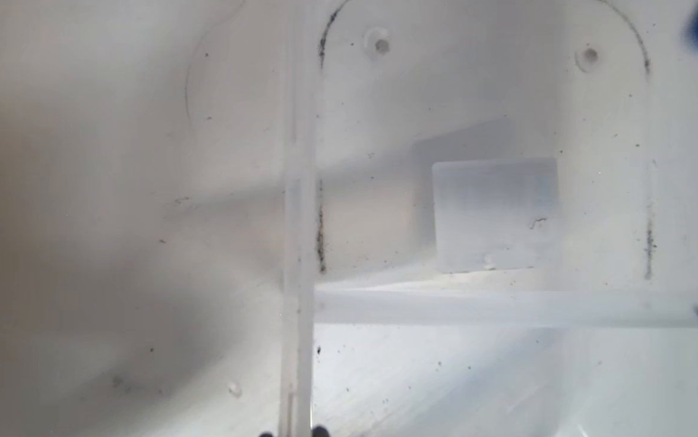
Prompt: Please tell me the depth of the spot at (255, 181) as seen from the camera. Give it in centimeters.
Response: 12.3 cm

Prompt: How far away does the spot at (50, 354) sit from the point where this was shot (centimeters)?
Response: 9.8 cm

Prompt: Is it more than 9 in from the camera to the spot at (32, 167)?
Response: no

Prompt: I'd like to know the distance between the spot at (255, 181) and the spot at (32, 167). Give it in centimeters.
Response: 6.2 cm

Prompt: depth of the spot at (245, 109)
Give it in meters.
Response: 0.122 m

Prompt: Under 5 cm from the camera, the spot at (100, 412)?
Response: no

